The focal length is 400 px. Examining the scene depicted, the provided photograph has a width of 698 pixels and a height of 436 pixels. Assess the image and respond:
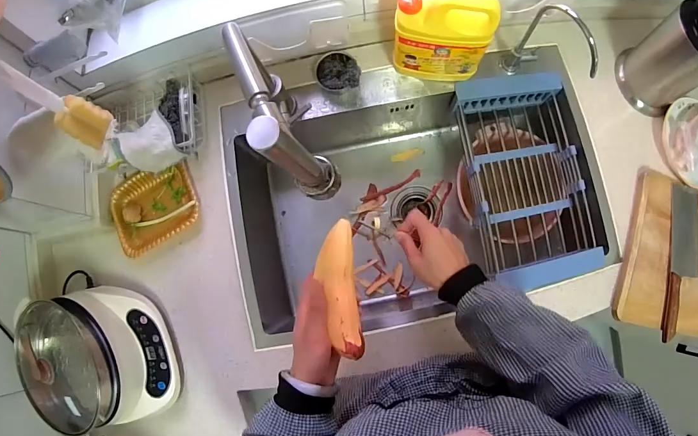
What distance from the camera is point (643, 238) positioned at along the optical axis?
1.861 ft

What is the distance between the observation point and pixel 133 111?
670 millimetres

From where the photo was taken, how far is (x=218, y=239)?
26.21 inches

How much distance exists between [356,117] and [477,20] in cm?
33.8

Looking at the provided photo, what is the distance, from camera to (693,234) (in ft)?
1.976

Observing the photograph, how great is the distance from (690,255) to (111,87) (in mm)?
1252

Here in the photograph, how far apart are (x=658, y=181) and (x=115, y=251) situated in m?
1.042

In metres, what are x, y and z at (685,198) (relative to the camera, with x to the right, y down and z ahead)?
(0.687, -0.020, 0.593)

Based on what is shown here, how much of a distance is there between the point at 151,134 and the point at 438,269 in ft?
1.663

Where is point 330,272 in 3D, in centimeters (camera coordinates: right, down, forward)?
(-2.1, 5.9, 42.7)

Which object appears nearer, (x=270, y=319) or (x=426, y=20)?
(x=426, y=20)

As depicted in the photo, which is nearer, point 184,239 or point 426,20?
point 426,20

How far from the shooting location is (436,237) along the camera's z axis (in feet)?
1.637

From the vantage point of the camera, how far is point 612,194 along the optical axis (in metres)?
0.607

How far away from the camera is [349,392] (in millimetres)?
533

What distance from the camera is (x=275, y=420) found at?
0.391 meters

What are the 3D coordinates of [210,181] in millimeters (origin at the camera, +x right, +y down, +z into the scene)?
(-253, -62, 684)

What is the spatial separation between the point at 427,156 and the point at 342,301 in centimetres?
51.4

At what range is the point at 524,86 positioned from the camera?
0.658 meters

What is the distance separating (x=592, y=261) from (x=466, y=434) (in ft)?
1.523
